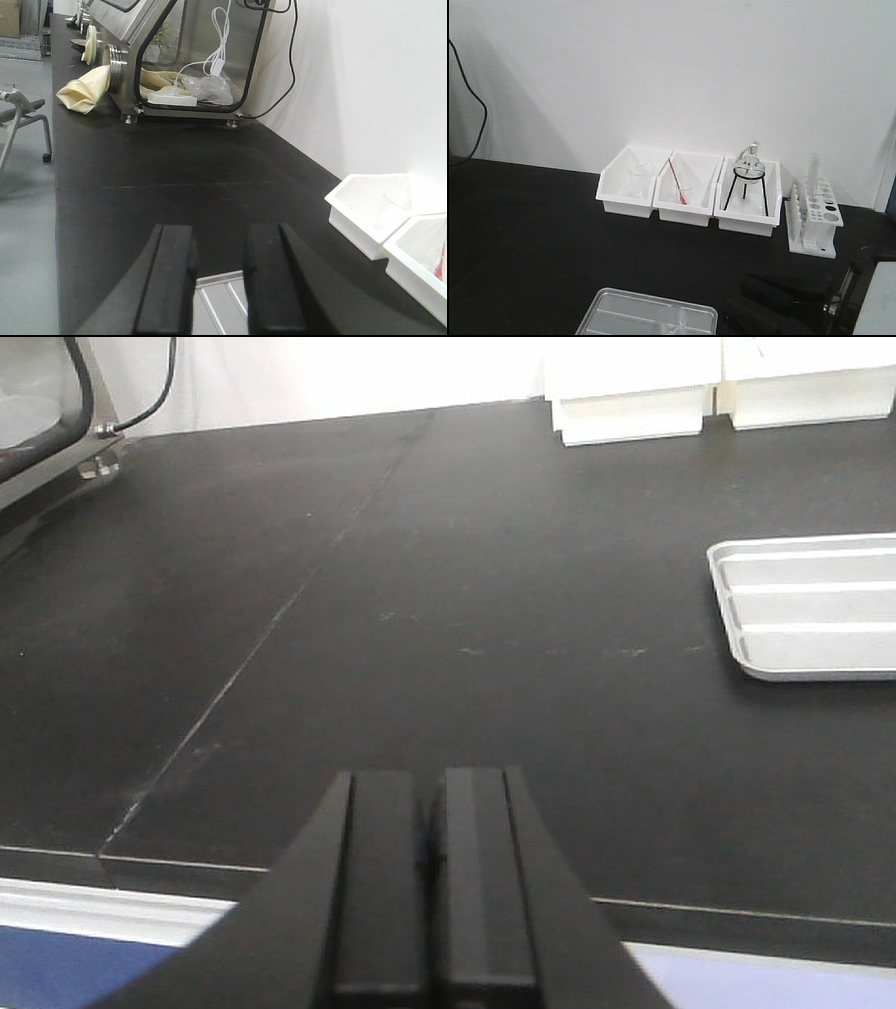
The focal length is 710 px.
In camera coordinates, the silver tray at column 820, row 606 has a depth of 409 millimeters.
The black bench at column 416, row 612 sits 477 millimeters from the camera.
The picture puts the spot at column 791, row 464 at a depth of 581 millimeters.
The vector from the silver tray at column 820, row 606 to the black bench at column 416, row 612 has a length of 239 millimeters.
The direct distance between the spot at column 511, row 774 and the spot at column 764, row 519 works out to 467 millimeters.
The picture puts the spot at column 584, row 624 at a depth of 433 millimeters.
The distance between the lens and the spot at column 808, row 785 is 307 millimeters.
